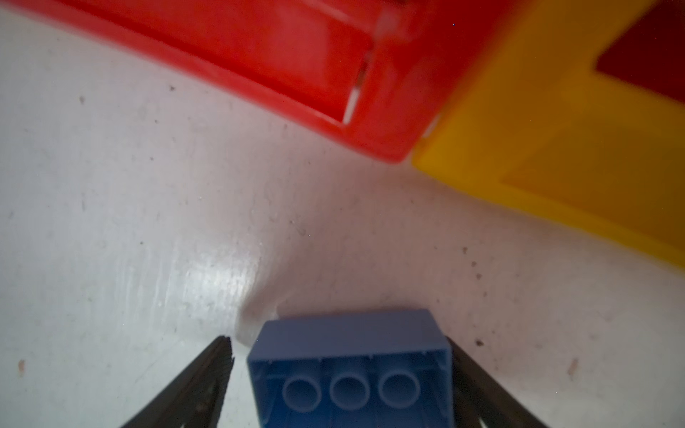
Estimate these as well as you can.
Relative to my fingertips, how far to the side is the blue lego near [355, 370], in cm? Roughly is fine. 1 centimetre to the right.
